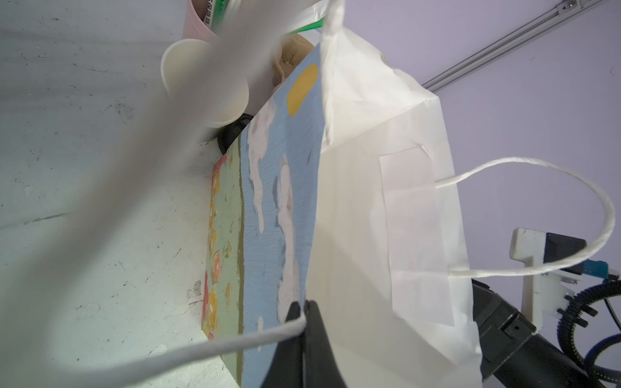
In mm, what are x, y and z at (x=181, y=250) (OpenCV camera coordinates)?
(-163, 73, 288)

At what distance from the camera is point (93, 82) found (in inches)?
10.45

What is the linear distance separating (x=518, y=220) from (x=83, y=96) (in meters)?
0.854

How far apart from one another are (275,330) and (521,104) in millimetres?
775

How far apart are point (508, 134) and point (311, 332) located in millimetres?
743

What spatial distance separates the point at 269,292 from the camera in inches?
5.20

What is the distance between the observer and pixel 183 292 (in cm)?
28.1

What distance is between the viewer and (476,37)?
22.55 inches

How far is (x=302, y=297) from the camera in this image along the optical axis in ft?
0.301

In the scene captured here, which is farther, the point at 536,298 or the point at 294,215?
the point at 536,298

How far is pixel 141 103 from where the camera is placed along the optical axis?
0.953 feet

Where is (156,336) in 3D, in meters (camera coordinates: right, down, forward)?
(-0.176, 0.161, 0.258)

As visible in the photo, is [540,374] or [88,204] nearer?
[540,374]

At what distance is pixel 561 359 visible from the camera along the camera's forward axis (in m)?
0.190

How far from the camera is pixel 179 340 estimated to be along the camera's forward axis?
270mm

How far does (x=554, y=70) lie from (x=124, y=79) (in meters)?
0.862

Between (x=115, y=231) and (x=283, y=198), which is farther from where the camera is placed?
(x=115, y=231)
